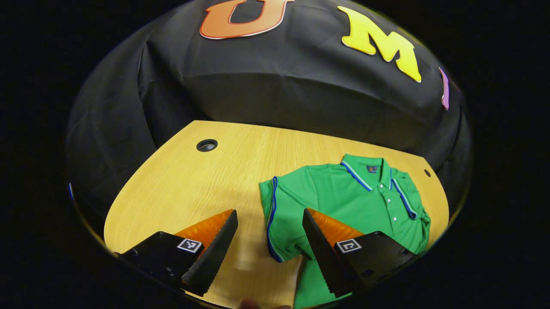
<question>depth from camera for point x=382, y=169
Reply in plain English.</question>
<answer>In this image, the depth of point x=382, y=169 is roughly 0.274 m.</answer>
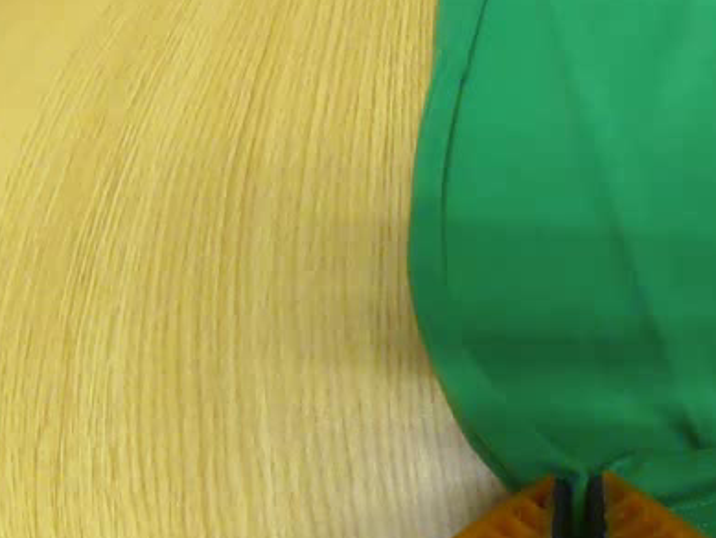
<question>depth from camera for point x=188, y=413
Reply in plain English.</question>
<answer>In this image, the depth of point x=188, y=413 is roughly 0.156 m.</answer>
